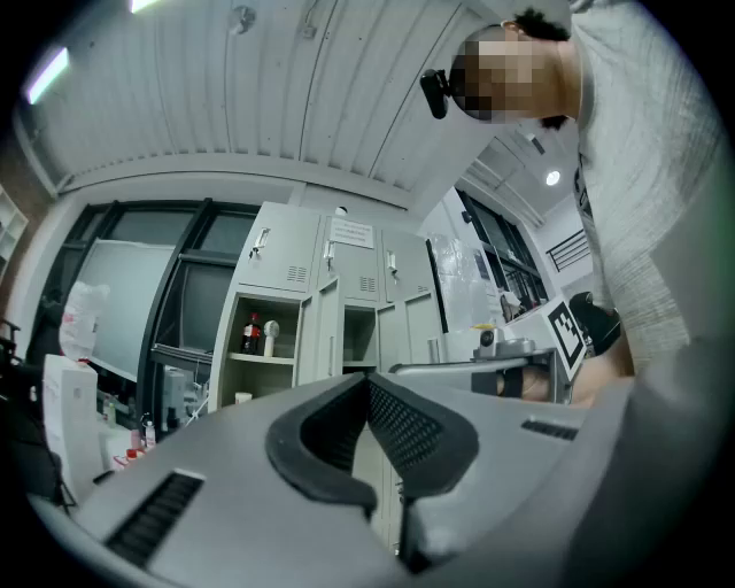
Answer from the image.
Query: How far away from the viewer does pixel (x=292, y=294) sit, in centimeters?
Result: Close to 61cm.
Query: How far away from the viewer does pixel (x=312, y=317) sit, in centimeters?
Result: Close to 50cm.
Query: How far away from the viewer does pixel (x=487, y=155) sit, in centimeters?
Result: Close to 228cm.
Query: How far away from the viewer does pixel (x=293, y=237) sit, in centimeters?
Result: Close to 70cm.
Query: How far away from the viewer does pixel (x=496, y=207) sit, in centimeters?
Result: Close to 376cm.
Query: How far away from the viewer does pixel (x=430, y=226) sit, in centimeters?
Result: Close to 198cm.
